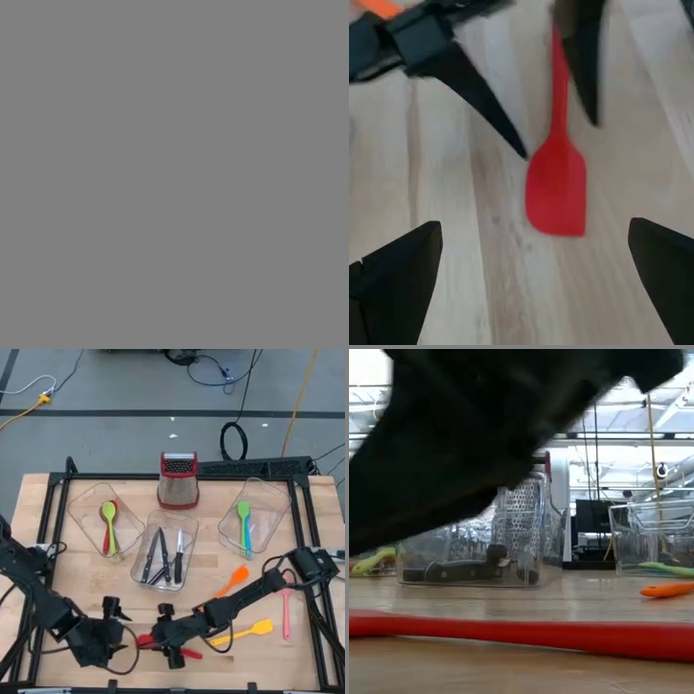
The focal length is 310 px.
Question: Shift the hand to face the handle at column 559, row 77: how much over and up or down?
Answer: right by 30 millimetres, up by 46 millimetres

Question: How far past the fingertips, in the pointing direction, is the handle at column 559, row 77?
Answer: 143 millimetres

